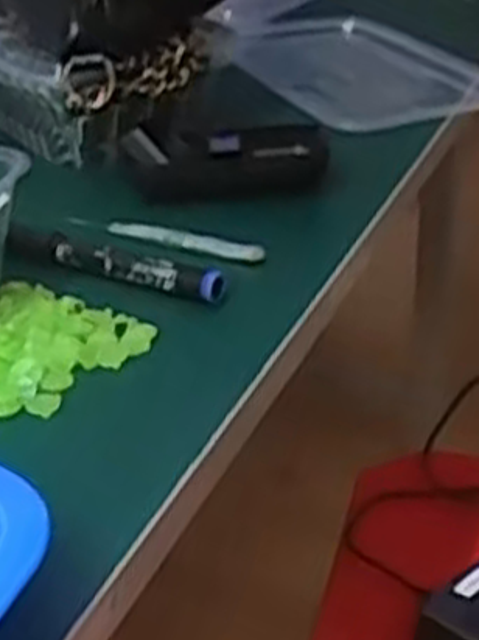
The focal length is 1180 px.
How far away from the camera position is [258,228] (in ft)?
1.970

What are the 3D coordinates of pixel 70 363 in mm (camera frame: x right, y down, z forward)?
(-71, 18, 491)

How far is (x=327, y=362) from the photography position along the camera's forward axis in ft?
5.568

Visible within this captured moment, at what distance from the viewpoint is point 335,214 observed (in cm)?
64.6

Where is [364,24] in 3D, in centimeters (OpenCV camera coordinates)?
(8.7, -20.7, 84.9)

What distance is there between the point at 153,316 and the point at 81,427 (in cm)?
8.0

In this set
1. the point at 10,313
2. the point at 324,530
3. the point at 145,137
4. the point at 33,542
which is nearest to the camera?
the point at 33,542

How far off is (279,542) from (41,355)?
965 mm

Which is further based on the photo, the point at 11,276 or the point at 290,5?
the point at 290,5

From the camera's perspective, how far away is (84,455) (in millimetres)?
455

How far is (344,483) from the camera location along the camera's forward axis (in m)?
1.654

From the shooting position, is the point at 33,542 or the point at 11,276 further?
the point at 11,276

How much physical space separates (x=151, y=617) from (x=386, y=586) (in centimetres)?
58.2

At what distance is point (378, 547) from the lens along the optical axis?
73.2 centimetres

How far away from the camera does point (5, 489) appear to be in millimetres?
368

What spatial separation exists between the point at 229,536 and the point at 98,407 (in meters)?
0.909

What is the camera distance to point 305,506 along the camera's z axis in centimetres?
164.4

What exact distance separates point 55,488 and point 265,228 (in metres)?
0.215

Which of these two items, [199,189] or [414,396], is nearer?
[199,189]

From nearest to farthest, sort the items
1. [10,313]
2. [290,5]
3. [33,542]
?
[33,542] → [10,313] → [290,5]

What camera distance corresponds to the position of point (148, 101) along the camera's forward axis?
0.638 m

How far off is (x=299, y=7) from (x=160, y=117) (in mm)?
254

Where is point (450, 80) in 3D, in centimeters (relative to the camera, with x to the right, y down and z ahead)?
(13.6, -15.5, 78.6)
